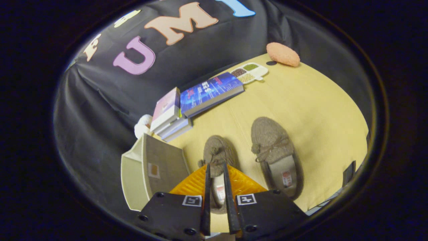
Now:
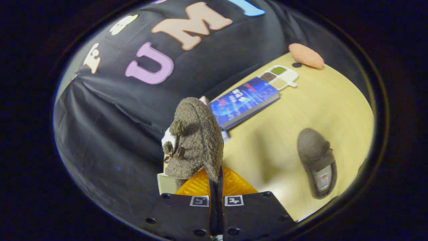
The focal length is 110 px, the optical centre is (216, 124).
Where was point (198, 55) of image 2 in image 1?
[179, 50]
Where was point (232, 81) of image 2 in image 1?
[207, 76]
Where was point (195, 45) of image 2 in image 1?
[178, 41]
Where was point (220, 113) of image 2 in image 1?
[185, 102]
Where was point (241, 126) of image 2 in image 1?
[204, 115]
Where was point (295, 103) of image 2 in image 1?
[259, 96]
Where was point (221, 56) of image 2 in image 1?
[200, 52]
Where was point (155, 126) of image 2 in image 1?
[132, 115]
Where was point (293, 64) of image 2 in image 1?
[267, 62]
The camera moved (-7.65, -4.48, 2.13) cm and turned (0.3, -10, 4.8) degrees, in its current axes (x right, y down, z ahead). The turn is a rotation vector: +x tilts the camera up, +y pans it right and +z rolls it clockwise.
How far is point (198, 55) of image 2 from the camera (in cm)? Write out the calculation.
In image 1: (179, 50)
Lens distortion: too large to triangulate
Depth ≈ 51.8 cm
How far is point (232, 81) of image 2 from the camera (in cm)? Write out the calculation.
In image 1: (207, 76)
Lens distortion: too large to triangulate
Depth ≈ 69.8 cm
